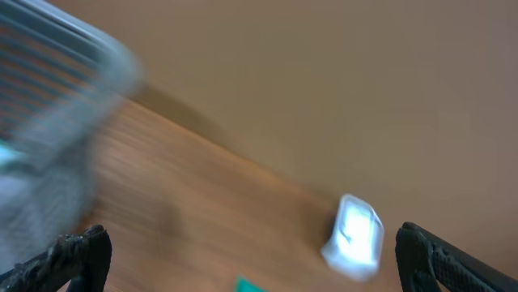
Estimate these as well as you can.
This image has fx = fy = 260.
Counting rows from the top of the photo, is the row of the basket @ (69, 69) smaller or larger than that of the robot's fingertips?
smaller
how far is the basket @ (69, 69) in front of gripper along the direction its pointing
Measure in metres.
~0.236 metres
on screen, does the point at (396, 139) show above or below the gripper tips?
above
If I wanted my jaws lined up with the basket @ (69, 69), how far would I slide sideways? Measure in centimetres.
left: 21.9 centimetres
